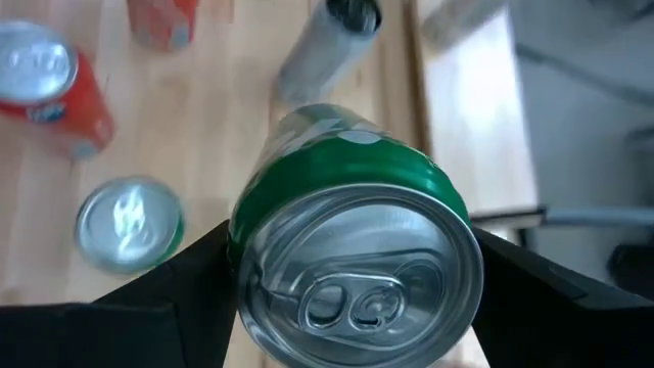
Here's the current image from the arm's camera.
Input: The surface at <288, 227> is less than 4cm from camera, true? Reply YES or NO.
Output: NO
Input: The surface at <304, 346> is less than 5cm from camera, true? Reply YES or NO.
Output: NO
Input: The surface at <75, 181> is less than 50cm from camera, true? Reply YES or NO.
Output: YES
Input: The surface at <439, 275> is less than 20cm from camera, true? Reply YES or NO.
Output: YES
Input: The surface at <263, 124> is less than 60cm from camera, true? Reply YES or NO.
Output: YES
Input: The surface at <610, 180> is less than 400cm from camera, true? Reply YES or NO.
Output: YES
